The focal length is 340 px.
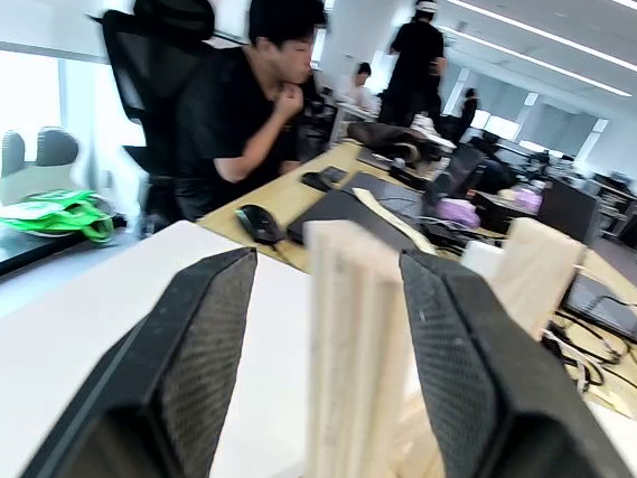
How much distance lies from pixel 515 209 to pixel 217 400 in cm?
131.0

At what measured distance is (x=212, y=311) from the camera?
6.9 cm

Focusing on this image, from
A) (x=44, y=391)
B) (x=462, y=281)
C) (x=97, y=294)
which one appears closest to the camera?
(x=462, y=281)

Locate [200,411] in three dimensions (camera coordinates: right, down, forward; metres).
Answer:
(-0.022, 0.033, 0.065)

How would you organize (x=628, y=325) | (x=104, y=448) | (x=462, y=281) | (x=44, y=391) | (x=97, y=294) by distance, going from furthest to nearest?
(x=628, y=325), (x=97, y=294), (x=44, y=391), (x=462, y=281), (x=104, y=448)

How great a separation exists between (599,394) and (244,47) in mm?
1185

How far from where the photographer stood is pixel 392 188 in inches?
48.55

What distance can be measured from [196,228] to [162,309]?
20.40 inches

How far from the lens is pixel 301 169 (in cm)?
110.8

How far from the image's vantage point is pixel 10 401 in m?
0.254

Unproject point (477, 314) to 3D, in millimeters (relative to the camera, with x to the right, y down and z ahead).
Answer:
(29, 14, 61)

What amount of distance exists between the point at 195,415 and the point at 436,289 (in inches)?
2.09

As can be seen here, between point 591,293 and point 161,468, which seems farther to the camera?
point 591,293

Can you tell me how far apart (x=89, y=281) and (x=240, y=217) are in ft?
0.948

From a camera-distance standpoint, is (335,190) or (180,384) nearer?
(180,384)

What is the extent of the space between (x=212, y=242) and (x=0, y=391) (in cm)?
30.6

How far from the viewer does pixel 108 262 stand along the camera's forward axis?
0.422m

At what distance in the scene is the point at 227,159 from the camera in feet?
3.473

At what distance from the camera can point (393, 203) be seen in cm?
106.6

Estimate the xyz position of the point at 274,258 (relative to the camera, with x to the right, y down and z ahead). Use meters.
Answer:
(-0.072, 0.031, 0.564)

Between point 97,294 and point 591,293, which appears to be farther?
point 591,293

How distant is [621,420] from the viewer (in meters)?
0.449

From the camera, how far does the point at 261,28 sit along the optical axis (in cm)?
98.4
